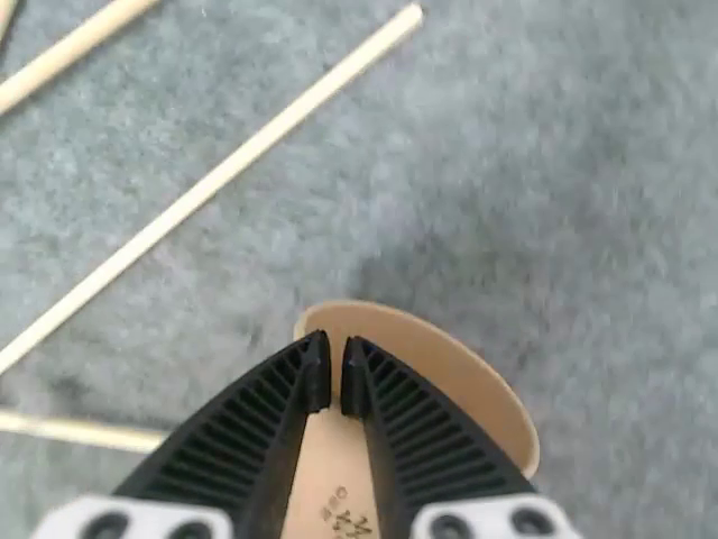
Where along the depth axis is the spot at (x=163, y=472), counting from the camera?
8.3cm
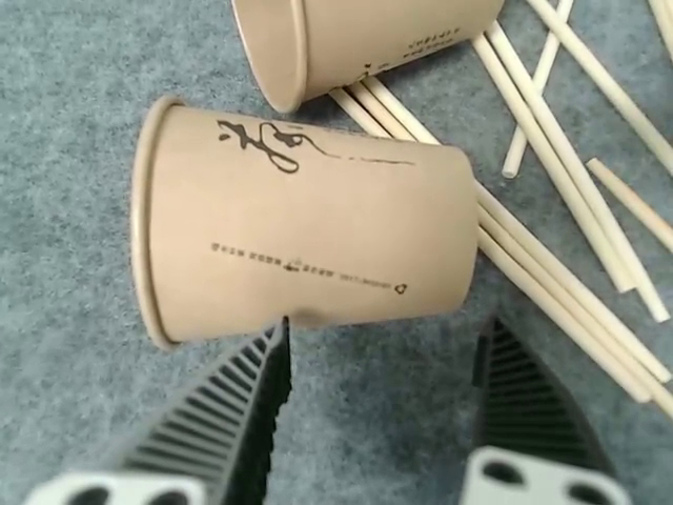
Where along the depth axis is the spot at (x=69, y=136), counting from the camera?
20.1cm
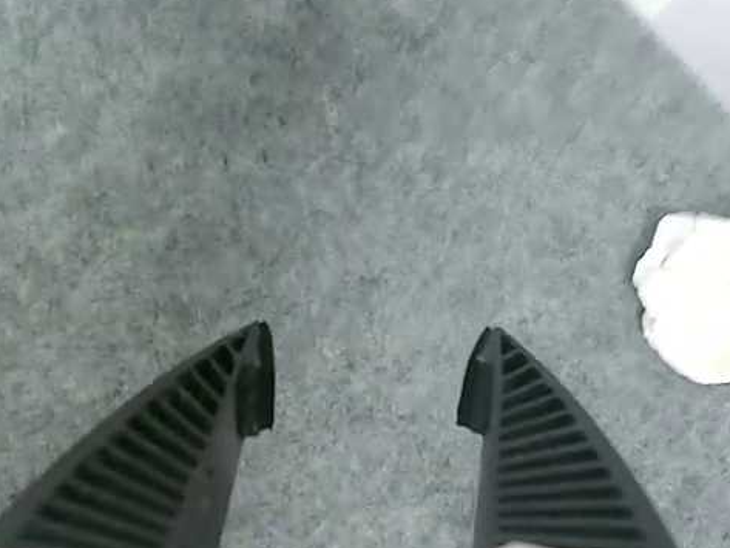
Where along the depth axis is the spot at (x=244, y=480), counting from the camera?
25.4cm
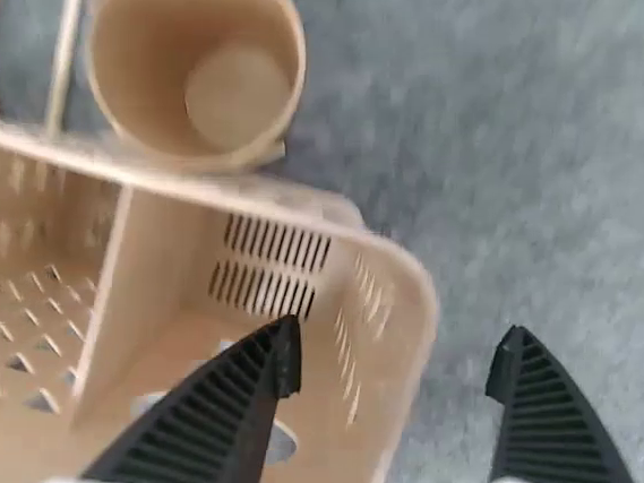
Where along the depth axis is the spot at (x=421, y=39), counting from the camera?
25.6cm
